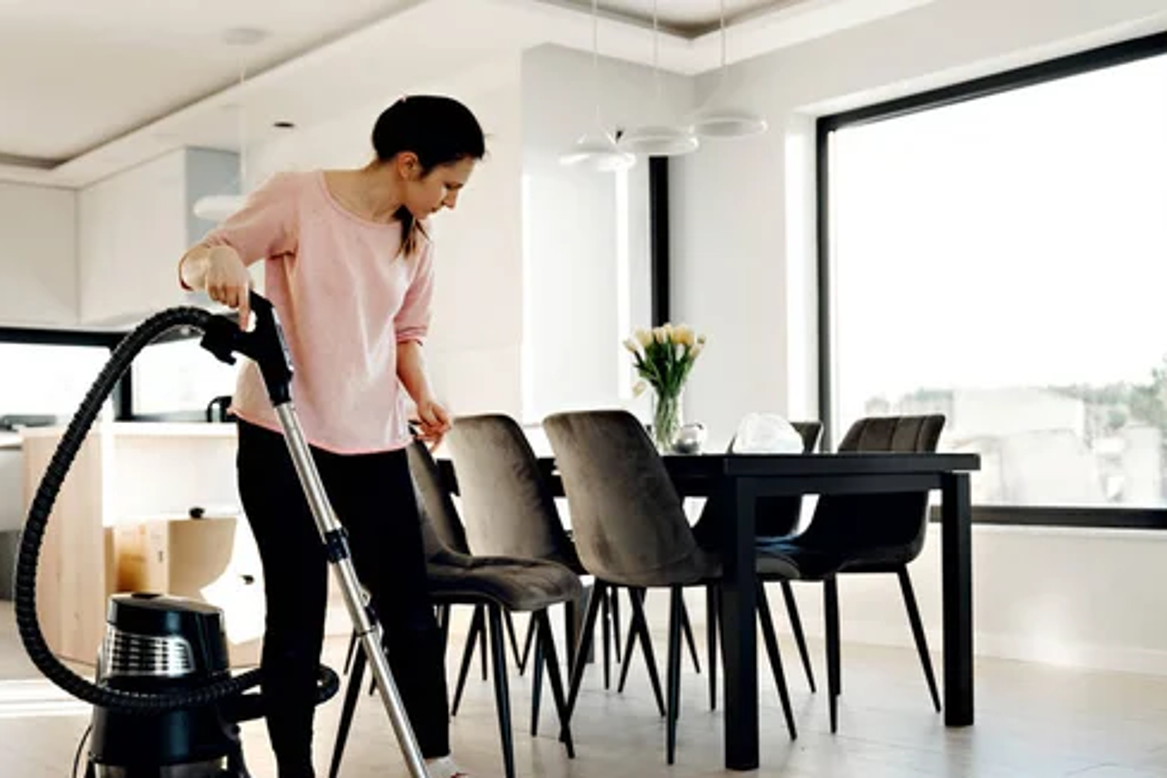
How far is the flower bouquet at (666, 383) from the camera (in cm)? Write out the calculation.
Endpoints: (693, 329), (657, 447)
Real span ~ 35.5 cm
Span in pixels = sqrt((693 - 657)**2 + (447 - 329)**2) = 123 px
Focal length ~ 1420 px
Distance from the camera = focal length * real span / span in pixels = 1420 * 35.5 / 123 = 409.8 cm
